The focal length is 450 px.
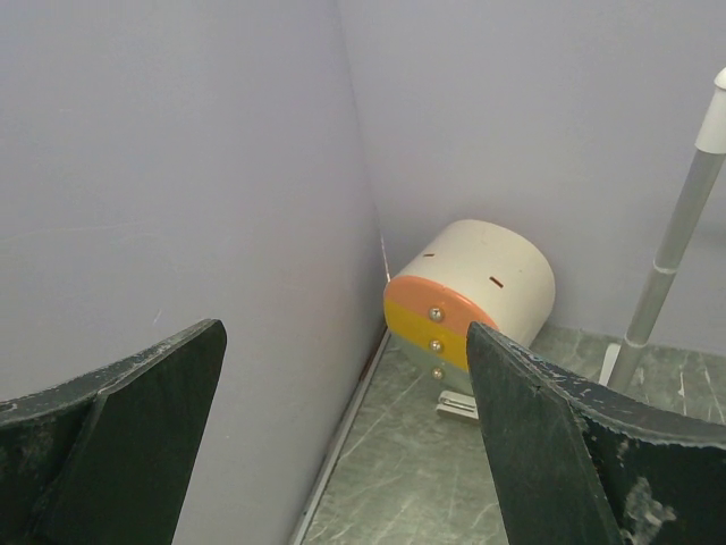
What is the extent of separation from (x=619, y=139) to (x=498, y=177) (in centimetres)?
17.1

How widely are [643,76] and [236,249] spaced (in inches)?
20.85

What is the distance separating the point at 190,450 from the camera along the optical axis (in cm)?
13.0

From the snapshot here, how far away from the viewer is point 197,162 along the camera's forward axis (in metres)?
0.405

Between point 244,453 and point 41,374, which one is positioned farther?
point 244,453

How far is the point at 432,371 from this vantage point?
765mm

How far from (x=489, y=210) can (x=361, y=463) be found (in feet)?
1.532

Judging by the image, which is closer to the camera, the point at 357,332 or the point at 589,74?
the point at 589,74

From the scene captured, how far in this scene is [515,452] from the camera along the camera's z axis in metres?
0.112

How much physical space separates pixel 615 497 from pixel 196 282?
405 mm

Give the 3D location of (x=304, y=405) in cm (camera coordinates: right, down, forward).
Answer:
(-8.5, 19.4, 66.1)

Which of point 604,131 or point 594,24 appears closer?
point 594,24

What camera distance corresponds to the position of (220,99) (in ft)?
1.382

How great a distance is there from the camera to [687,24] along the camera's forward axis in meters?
0.492

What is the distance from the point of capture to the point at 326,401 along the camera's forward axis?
727 millimetres

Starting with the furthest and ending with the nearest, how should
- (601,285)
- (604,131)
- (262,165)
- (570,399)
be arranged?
(601,285) → (604,131) → (262,165) → (570,399)

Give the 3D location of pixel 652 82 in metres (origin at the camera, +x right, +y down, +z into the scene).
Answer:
(0.357, -0.237, 0.539)

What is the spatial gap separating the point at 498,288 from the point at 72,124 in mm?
524

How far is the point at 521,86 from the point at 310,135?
11.48 inches

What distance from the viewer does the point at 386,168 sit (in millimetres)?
752

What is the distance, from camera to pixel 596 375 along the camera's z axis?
765 millimetres

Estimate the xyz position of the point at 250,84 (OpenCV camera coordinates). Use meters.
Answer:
(-0.116, -0.198, 0.458)

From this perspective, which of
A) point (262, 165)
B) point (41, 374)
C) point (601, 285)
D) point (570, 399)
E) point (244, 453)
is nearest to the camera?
point (570, 399)
